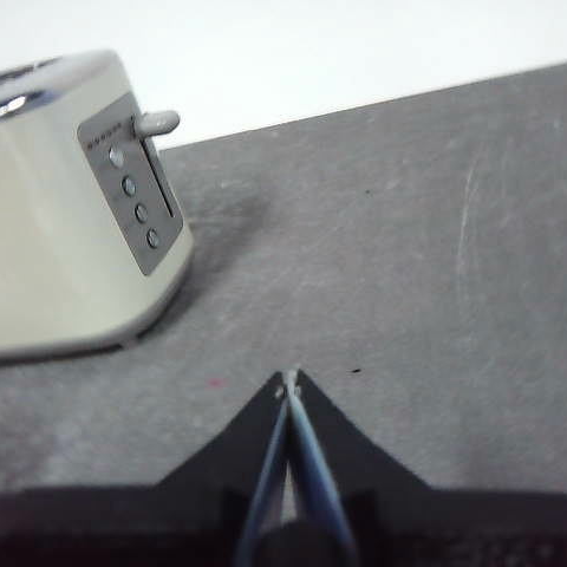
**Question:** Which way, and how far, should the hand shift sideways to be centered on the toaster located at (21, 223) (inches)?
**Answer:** 6.4in to the left.

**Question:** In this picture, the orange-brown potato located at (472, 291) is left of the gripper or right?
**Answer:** No orange-brown potato in this image.

